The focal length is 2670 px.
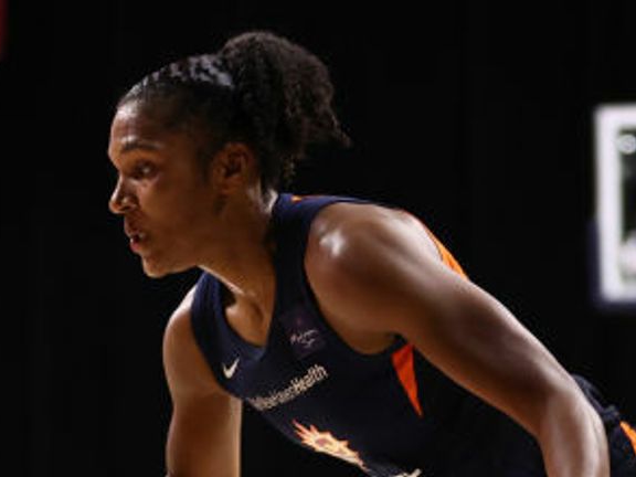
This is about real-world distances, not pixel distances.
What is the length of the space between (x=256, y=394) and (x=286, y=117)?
416 mm

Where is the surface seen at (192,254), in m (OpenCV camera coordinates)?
(-0.18, 0.02, 3.89)

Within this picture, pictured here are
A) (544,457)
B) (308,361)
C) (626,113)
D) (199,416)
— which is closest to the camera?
(544,457)

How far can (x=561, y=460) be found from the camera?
3.10m

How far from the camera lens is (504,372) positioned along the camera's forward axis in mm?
3224

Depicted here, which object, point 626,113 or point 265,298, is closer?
point 265,298

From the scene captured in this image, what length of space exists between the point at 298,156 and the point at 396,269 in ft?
2.46

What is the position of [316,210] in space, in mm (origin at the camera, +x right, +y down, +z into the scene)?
(-2, -40, 3778)

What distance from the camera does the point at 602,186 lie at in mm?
11055

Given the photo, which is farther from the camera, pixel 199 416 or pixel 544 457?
pixel 199 416

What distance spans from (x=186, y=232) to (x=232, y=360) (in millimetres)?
274

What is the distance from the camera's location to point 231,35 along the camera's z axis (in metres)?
11.1

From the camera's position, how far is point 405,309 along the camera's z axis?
3329 mm

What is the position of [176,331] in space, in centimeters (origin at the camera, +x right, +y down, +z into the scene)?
(-23, 15, 425)

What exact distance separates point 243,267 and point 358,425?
0.96 feet

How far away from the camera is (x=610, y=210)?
1103 cm

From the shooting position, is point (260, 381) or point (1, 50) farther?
point (1, 50)

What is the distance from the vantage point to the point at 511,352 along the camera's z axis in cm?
325

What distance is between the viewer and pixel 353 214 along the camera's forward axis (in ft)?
11.9

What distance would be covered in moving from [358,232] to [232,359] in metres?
0.60

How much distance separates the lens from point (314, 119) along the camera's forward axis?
13.2 feet

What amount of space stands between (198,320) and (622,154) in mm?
7035

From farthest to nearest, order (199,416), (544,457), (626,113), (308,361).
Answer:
1. (626,113)
2. (199,416)
3. (308,361)
4. (544,457)
